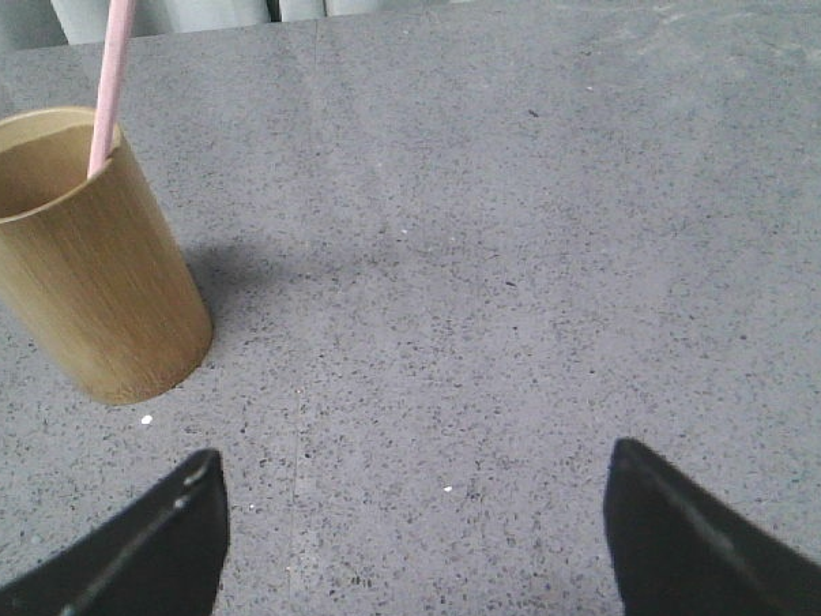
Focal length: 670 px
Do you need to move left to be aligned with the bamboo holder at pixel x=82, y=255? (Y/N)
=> Y.
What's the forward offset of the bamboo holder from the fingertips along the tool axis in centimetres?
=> 17.2 cm.
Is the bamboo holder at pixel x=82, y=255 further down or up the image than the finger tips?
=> Up.
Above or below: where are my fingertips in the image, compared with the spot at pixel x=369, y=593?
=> Above.
